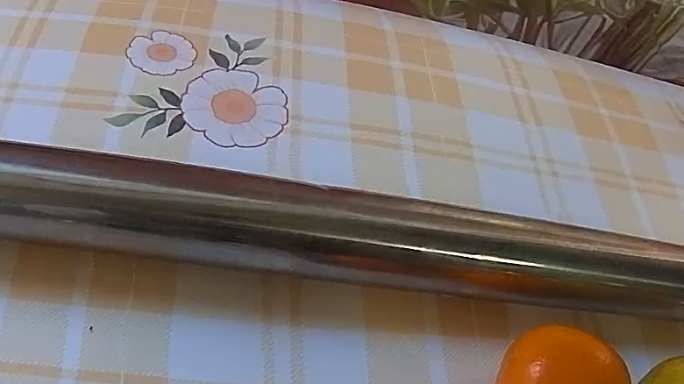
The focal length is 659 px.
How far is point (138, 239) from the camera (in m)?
0.167
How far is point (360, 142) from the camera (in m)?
0.235
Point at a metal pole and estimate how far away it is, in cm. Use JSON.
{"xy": [337, 220], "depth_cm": 17.9}
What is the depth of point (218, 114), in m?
0.219
